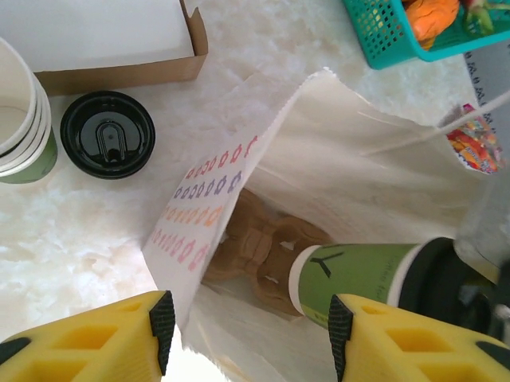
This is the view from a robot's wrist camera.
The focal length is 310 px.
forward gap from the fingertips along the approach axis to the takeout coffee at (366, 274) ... 78 mm
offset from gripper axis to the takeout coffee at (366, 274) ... right by 68 mm, then down by 54 mm
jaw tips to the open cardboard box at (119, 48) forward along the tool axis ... 312 mm
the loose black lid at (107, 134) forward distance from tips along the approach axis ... 257 mm
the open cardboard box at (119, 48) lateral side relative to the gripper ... left
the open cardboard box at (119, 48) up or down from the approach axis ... up
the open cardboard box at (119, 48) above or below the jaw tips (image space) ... above
